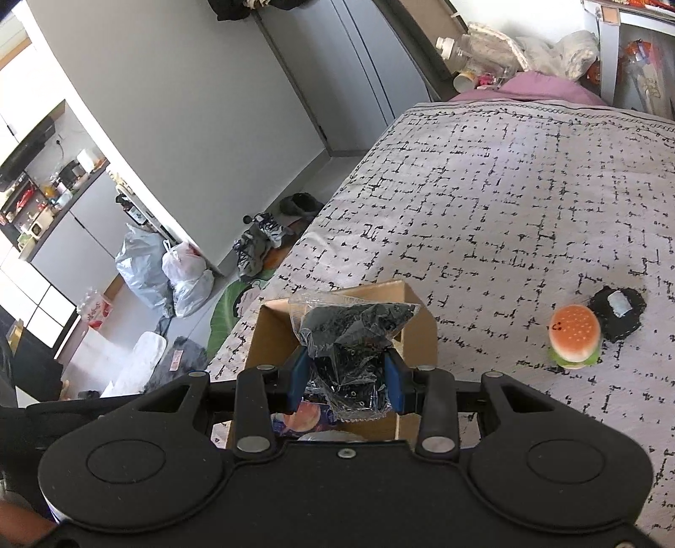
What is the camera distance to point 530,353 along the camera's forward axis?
0.250 m

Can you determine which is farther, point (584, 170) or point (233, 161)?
point (233, 161)

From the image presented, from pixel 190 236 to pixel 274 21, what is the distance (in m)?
1.127

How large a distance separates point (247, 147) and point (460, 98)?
1.054 m

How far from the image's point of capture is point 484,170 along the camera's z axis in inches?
17.19

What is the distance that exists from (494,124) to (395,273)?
1.202 feet

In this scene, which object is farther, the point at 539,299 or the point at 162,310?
the point at 162,310

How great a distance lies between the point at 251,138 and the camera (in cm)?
136.2

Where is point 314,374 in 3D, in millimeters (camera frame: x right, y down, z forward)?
(-14, 42, 131)

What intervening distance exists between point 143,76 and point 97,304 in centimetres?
161.7

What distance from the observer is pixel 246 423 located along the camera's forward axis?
0.063 m

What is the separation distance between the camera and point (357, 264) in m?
0.430

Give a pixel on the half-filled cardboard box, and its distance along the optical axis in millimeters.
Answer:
(416, 337), 232 millimeters

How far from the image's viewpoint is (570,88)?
487 mm

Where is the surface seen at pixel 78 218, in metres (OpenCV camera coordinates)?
(-1.940, -0.426, 1.632)

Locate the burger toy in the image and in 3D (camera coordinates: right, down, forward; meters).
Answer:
(575,337), at (0.189, 0.050, 0.207)

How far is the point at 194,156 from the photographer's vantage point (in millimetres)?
1168

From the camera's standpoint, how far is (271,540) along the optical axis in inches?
1.31
